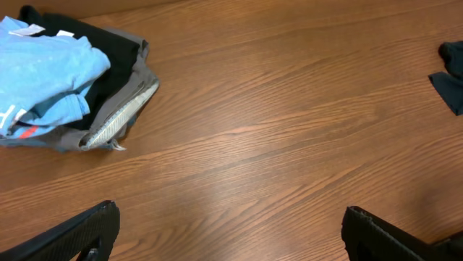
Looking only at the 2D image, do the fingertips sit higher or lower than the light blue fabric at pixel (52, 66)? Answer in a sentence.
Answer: In the 2D image, the fingertips appear lower than the light blue fabric at pixel (52, 66).
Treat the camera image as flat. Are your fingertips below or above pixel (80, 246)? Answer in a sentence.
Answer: The fingertips appear above pixel (80, 246) in the camera image.
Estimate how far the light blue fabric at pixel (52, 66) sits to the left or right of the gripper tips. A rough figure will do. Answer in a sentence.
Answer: The lateral move that lines the hand up with the light blue fabric at pixel (52, 66) is 28 centimeters to the left.
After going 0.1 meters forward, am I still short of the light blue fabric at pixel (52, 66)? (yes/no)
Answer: Yes
